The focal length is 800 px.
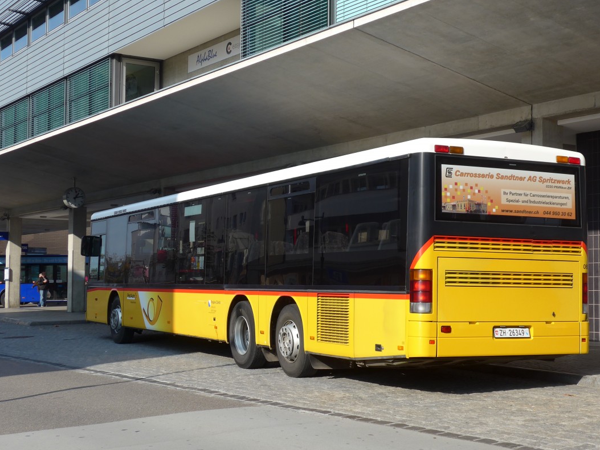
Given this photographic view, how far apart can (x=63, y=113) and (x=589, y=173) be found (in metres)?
18.0

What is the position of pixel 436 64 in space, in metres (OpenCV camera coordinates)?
(2.44, -2.86, 14.22)

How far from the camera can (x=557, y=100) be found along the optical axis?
48.8 feet

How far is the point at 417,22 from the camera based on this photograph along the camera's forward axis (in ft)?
42.1

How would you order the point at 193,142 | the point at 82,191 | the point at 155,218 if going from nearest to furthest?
the point at 155,218 → the point at 193,142 → the point at 82,191

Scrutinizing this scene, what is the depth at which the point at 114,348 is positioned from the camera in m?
17.4

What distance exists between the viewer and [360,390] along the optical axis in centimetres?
1036

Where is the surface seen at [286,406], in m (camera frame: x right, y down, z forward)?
(-0.15, 2.03, 8.88)

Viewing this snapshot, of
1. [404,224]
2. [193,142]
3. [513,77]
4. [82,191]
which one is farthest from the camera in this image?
[82,191]

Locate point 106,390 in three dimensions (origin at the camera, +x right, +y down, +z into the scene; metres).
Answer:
(-2.52, 2.16, 10.40)

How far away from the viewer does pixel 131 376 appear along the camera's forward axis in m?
12.0

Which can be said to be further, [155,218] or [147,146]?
[147,146]

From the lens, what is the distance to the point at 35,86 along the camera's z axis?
29.6 m

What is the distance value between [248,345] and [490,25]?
632 centimetres

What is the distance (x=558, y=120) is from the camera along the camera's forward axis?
15322 mm

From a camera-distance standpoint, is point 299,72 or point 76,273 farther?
point 76,273

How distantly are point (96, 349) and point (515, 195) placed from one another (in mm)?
10617

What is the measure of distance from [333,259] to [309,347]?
1.37 m

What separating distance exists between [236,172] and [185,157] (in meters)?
1.62

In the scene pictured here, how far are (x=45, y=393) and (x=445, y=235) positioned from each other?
5430 mm

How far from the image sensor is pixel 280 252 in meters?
12.0

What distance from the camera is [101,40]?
25.5 metres

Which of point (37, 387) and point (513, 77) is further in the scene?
point (513, 77)
